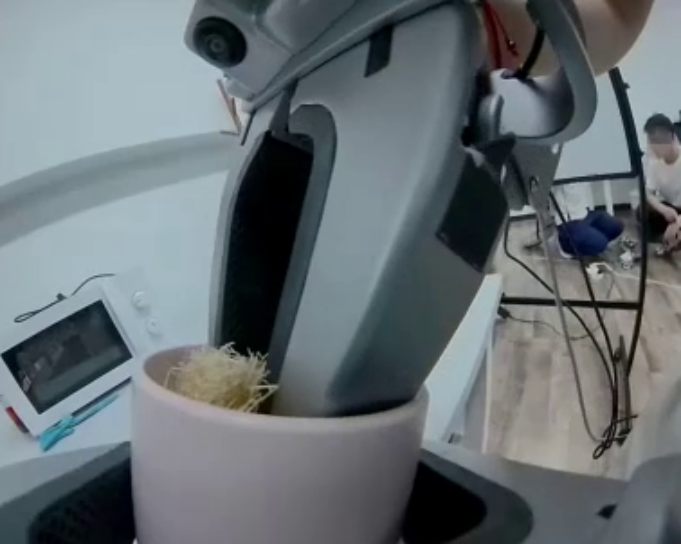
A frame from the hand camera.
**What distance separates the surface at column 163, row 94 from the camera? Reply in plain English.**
Close to 0.903m.

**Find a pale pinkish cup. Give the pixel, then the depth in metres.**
column 274, row 528, 0.029m

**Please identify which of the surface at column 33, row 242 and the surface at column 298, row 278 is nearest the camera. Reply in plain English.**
That's the surface at column 298, row 278.

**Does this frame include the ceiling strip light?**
no

